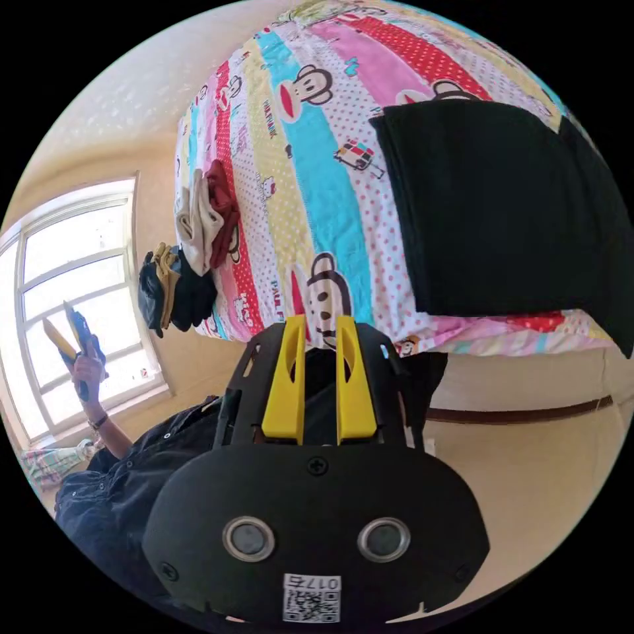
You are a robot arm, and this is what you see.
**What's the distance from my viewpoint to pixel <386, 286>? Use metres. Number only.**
0.295

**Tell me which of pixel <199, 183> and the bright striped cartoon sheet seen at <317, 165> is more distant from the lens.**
pixel <199, 183>

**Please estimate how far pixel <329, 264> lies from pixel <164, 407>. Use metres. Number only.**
1.703

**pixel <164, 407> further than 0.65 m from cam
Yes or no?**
yes

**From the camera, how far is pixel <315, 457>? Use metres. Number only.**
0.047

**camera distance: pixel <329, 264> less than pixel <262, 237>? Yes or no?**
yes

